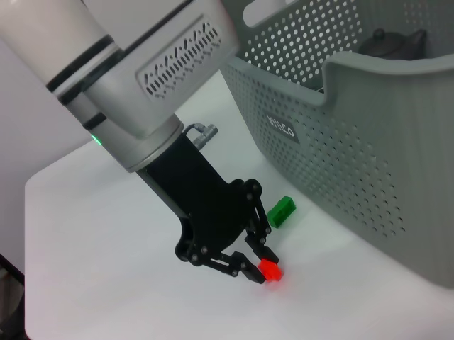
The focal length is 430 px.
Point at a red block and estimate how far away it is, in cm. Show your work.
Position in the image: (270, 270)
Edge pixels: (264, 258), (277, 281)
Size in the image = sqrt((277 - 264)**2 + (281 - 258)**2) = 26 px
True size ~ 2.3 cm
Distance = focal length * true size / size in the image = 430 * 2.3 / 26 = 38.0 cm
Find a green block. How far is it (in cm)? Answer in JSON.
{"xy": [281, 210], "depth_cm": 42.7}
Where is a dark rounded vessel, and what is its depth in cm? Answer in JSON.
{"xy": [396, 43], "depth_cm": 51.2}
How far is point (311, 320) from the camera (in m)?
0.339
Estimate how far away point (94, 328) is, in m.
0.429
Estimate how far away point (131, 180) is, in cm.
62.1
